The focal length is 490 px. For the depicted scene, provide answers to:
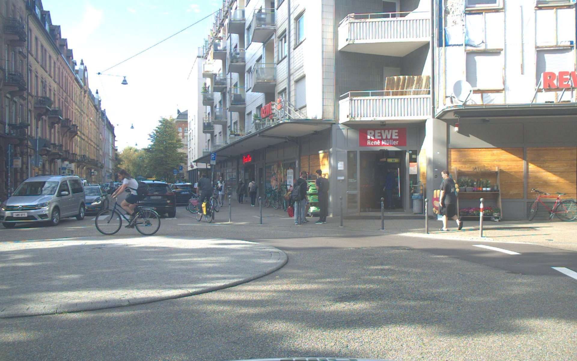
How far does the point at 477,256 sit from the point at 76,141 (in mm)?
69300

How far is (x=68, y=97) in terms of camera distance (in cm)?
6131

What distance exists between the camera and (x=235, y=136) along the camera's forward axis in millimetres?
33364

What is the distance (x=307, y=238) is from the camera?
40.2ft

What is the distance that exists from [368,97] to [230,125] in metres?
22.9

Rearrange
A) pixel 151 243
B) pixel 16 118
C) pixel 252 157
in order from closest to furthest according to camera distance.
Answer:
pixel 151 243 < pixel 252 157 < pixel 16 118

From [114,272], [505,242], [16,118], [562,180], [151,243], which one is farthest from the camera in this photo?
[16,118]

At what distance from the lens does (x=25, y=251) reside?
953 cm

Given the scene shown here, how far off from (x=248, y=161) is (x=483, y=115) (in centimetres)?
2039

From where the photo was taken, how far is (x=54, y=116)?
163 ft

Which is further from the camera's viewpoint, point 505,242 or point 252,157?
point 252,157

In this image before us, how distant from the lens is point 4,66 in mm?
33207

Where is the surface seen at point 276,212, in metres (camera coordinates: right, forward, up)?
(-0.76, 22.28, -1.54)

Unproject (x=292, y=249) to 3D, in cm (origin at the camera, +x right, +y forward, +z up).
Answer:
(-1, 1043, -147)

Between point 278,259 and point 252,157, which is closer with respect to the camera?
point 278,259

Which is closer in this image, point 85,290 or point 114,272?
point 85,290

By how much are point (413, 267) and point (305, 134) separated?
14.2 meters

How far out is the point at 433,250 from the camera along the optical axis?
10.2m

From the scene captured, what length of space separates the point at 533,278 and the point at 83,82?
80799 millimetres

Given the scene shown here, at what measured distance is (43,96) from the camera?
1853 inches

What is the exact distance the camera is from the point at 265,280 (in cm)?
712

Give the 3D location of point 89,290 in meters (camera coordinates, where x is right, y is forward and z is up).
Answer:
(-2.67, 6.36, -1.41)

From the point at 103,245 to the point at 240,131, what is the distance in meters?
25.5
